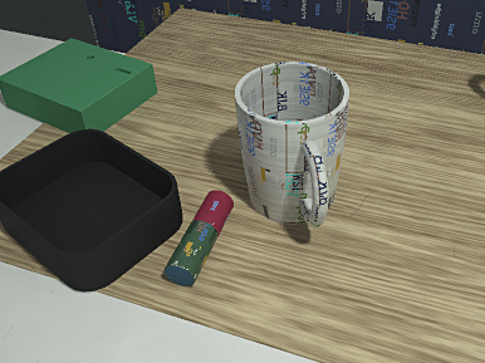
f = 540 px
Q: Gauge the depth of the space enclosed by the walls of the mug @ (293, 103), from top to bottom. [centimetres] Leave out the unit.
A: 9
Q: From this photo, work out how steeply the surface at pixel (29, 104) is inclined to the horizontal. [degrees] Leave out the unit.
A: 90
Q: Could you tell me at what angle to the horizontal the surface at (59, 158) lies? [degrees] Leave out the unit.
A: 90
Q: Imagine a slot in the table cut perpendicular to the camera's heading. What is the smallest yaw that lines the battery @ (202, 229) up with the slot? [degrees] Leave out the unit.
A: 70
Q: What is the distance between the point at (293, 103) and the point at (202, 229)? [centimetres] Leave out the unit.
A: 11
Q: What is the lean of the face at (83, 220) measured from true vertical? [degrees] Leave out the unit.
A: 90
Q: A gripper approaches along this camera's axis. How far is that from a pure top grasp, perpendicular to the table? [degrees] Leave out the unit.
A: 48
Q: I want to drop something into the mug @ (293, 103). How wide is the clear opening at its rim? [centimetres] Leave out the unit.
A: 7
